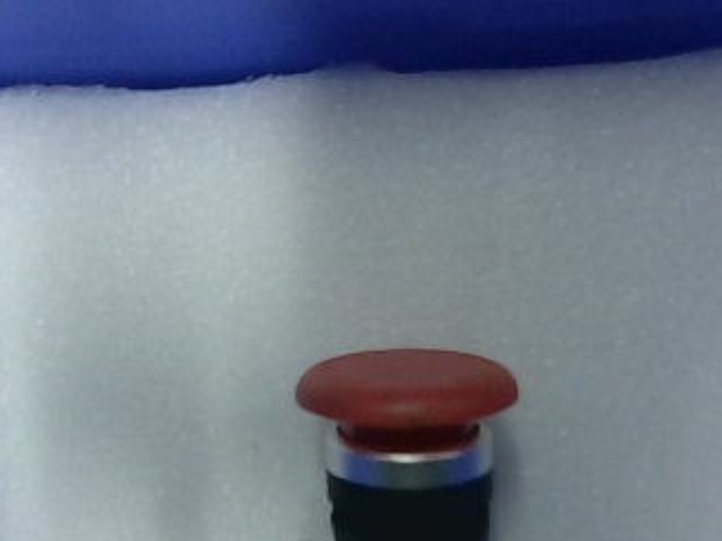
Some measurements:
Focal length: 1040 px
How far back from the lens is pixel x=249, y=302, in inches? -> 7.8 inches
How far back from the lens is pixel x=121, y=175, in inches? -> 7.7 inches
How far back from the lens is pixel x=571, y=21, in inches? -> 7.5 inches
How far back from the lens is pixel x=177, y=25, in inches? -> 7.3 inches
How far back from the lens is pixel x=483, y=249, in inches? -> 7.8 inches
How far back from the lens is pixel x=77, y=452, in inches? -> 7.8 inches
